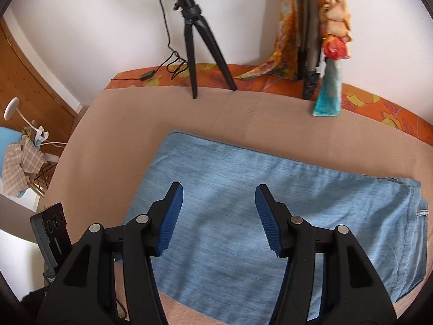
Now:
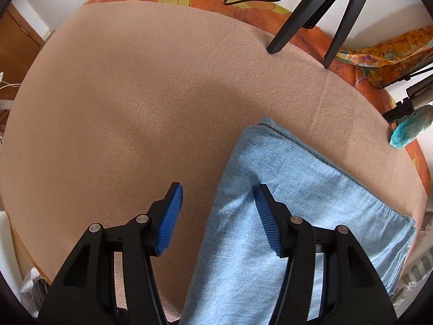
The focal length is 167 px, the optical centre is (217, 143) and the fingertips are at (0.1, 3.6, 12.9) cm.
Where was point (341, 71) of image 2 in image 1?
[250, 86]
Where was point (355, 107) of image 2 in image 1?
[257, 104]
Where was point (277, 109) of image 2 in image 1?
[192, 125]
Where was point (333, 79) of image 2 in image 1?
[237, 94]
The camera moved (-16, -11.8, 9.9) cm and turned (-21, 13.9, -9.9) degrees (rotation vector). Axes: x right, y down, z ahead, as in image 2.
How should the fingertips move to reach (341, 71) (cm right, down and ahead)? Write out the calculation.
In image 1: (250, 86)
Lens distortion: too large to triangulate
Depth by eye ≈ 17.3 cm
Right of the camera ≈ 17.9 cm
Down from the camera ≈ -10.3 cm
Offset = (right, down, depth) - fingertips = (17.9, -10.3, 17.3) - (0.1, 3.6, 12.9) = (17.8, -13.9, 4.4) cm
If I closed now, would that point be between the fingertips? no
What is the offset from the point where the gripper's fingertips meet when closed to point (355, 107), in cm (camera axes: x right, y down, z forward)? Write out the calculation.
In image 1: (257, 104)
Lens distortion: too large to triangulate
Depth by eye ≈ 16.4 cm
Right of the camera ≈ 18.7 cm
Down from the camera ≈ -4.9 cm
Offset = (right, down, depth) - fingertips = (18.7, -4.9, 16.4) - (0.1, 3.6, 12.9) = (18.6, -8.5, 3.5) cm
If I closed now, would that point be between the fingertips? no
